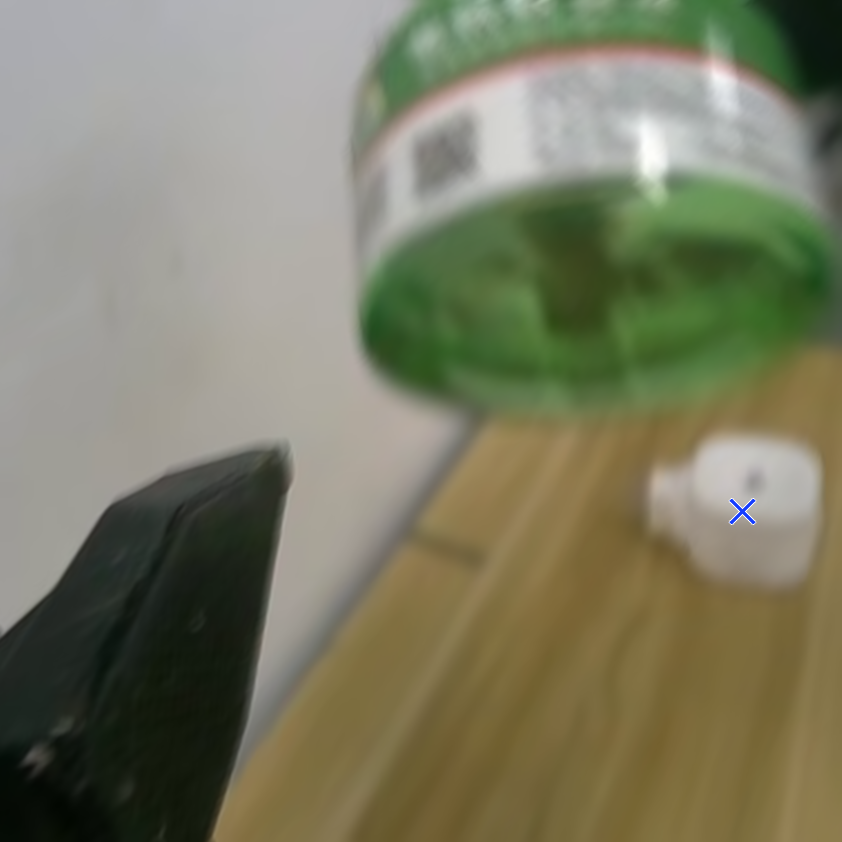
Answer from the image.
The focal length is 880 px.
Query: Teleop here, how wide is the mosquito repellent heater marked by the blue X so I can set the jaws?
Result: 7.5 cm
